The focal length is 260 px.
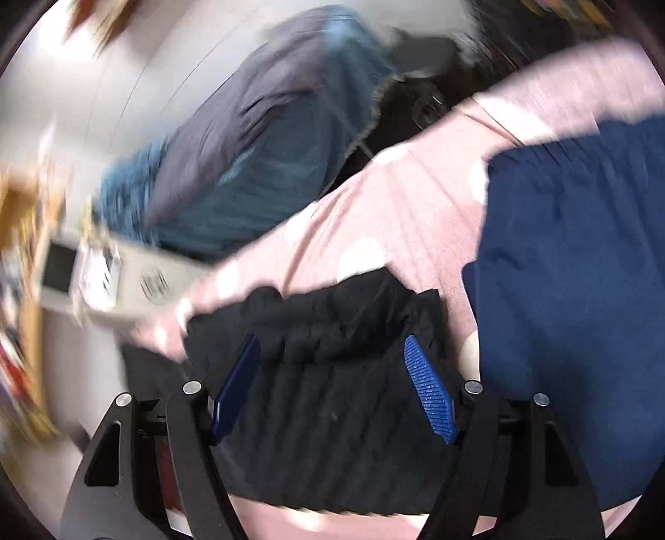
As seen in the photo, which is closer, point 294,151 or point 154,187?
point 294,151

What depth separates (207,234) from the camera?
142.5 cm

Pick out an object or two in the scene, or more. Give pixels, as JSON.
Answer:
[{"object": "navy garment", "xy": [574, 269]}]

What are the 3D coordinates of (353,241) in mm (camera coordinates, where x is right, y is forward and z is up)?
(30, 347, 38)

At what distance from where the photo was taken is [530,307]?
13.6cm

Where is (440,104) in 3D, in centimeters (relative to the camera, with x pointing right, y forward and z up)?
(50.9, 92.8, 77.2)

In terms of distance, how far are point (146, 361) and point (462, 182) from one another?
821 mm

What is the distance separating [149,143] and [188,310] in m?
1.645

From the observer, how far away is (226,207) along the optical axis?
44.83 inches

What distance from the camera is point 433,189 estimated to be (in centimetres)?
29.7

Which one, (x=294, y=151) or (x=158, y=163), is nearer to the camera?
(x=294, y=151)

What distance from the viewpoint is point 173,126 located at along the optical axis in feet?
4.374

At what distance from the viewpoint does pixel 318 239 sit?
383 mm

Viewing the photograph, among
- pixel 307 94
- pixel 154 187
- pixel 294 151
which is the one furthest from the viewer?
pixel 154 187

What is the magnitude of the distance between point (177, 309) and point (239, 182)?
57.3 cm

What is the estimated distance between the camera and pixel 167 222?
1270mm

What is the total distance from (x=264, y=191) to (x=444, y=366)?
104.9 centimetres

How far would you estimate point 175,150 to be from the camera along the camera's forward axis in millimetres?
1171
